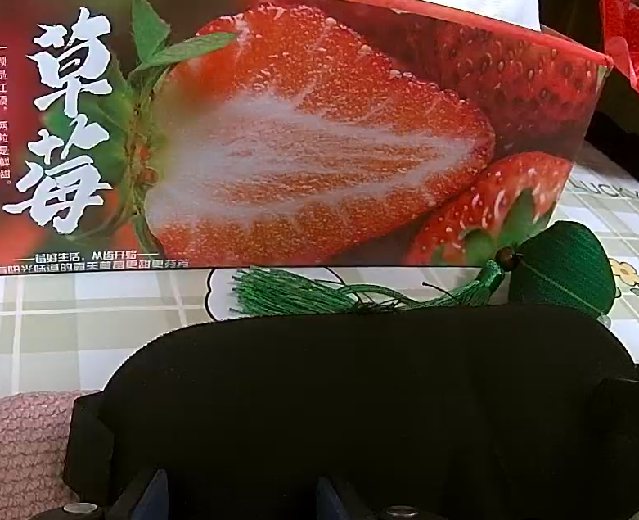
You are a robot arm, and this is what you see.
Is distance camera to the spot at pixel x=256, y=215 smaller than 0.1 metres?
No
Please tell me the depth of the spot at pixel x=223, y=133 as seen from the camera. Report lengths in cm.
22.9 centimetres
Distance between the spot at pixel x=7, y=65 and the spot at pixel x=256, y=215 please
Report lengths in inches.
4.7 inches
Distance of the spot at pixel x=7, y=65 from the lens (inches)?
7.2 inches
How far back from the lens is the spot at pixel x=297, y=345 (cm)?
17.8 centimetres
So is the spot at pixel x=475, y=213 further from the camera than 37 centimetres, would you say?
No
